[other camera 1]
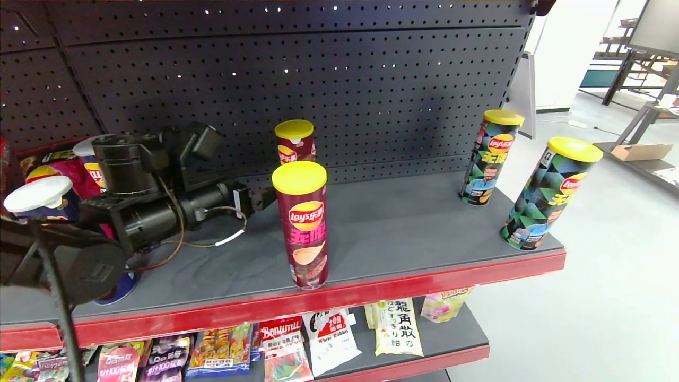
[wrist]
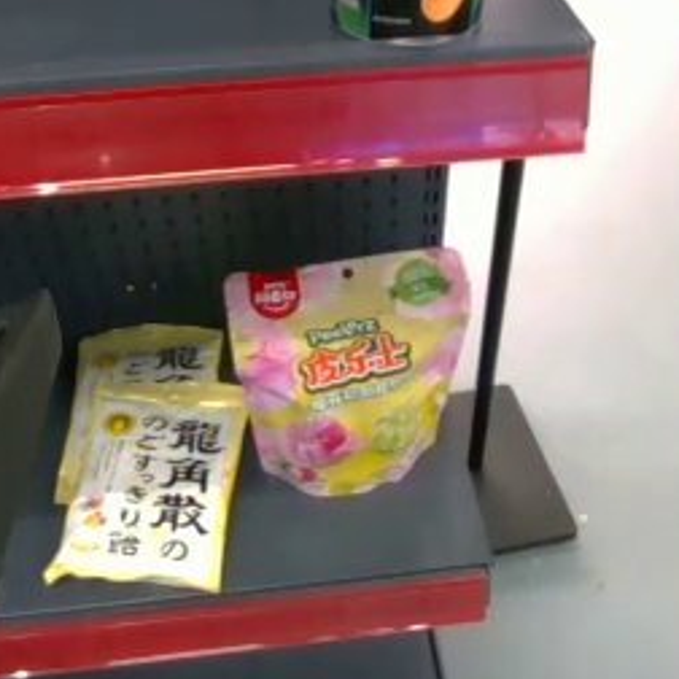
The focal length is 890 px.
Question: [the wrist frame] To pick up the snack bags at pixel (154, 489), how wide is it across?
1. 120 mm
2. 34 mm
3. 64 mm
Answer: 1

